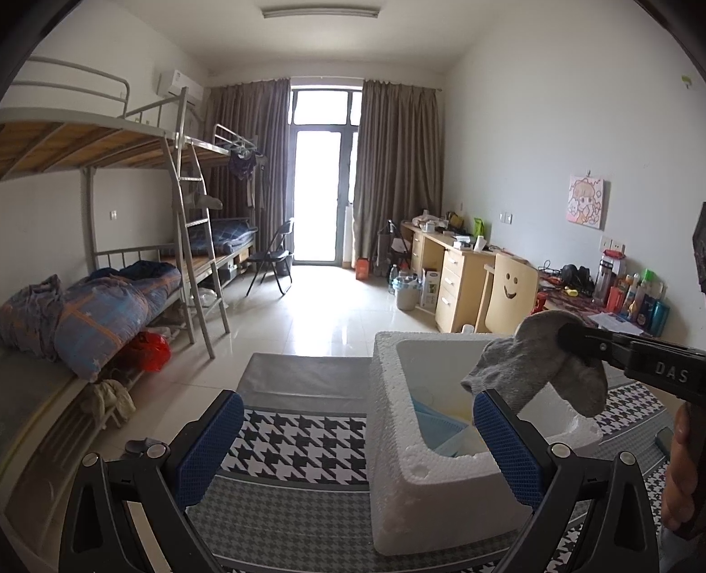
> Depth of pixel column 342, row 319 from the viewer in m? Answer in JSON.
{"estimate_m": 2.42}
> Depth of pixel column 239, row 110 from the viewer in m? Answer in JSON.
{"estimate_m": 3.06}
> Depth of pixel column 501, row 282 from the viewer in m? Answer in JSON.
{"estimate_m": 1.27}
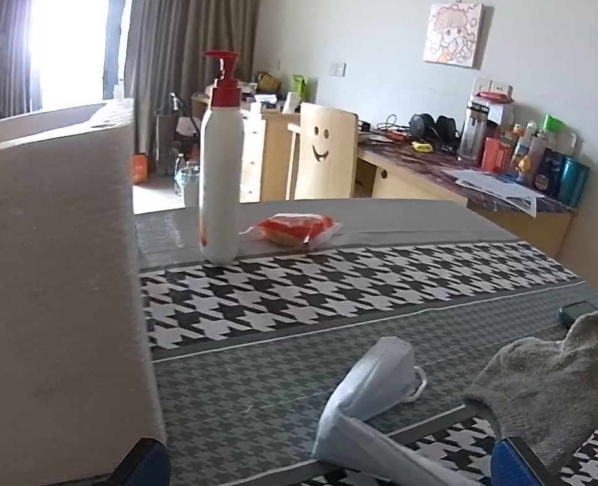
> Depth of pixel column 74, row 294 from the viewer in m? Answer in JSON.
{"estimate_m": 0.12}
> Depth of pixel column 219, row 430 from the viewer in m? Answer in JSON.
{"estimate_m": 0.19}
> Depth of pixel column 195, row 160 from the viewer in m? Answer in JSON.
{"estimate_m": 2.82}
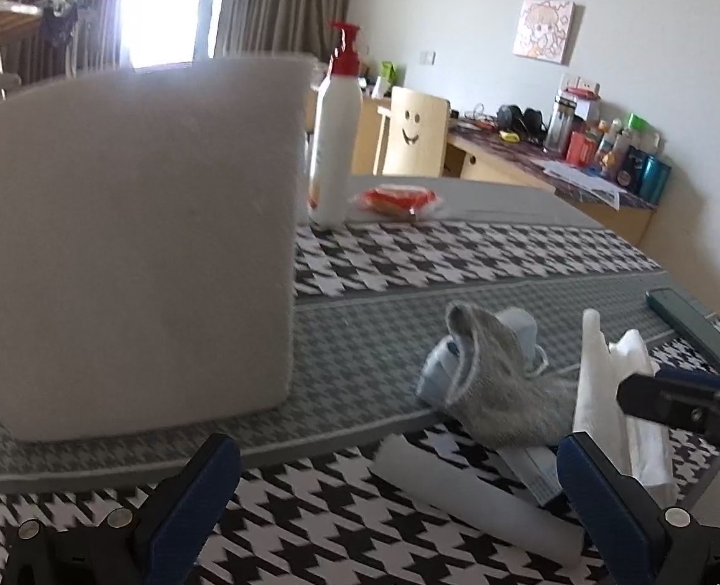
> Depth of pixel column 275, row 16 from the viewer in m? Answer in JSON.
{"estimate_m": 2.82}
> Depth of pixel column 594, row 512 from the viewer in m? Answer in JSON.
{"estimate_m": 0.07}
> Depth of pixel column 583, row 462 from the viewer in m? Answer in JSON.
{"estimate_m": 0.08}
